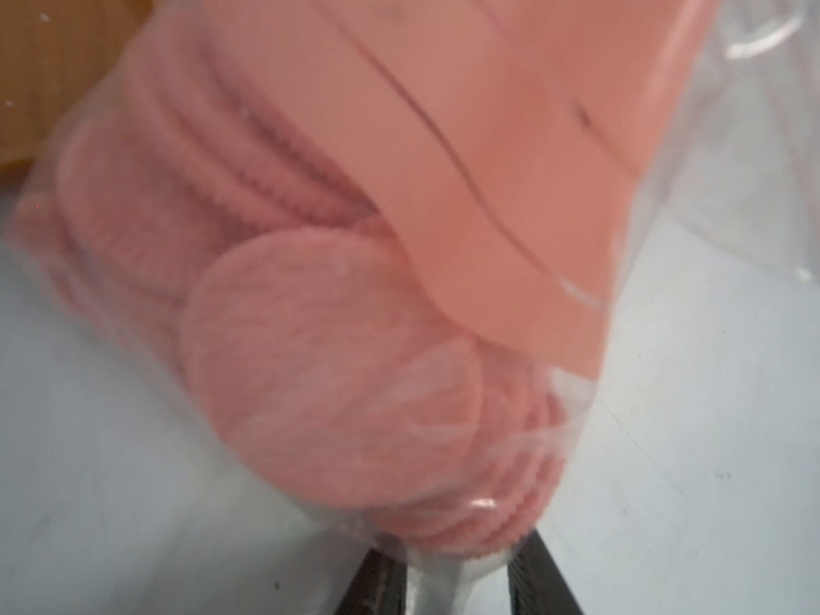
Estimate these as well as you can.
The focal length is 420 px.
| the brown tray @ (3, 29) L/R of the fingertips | left |
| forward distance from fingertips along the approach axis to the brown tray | 41mm |
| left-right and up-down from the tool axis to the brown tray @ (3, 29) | left: 96mm and up: 98mm |
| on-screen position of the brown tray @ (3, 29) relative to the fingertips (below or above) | above |
